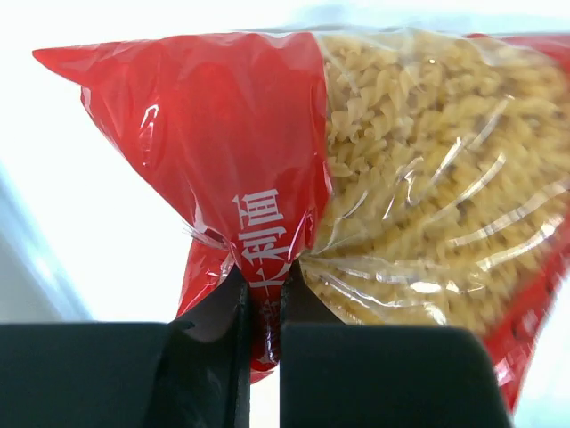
which one is more distant the bag at x=419, y=170 or the surface at x=252, y=100 Answer: The bag at x=419, y=170 is farther.
Which would the camera see as farther away: the surface at x=227, y=186 or the surface at x=409, y=134? Answer: The surface at x=409, y=134 is the more distant one.
How far apart, point to point, are the bag at x=419, y=170 and the surface at x=252, y=100, in inches? Answer: Somewhere around 3.1 inches.
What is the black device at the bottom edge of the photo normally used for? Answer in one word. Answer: Gripping
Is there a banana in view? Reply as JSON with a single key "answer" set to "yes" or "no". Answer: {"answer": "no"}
Find the real distance, not the image one, between the surface at x=227, y=186 and the surface at x=158, y=180. [inches] Answer: About 1.0 inches apart.
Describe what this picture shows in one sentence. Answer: A black gripper is pinching a red and clear plastic bag of spiral pasta above a blurry white background.
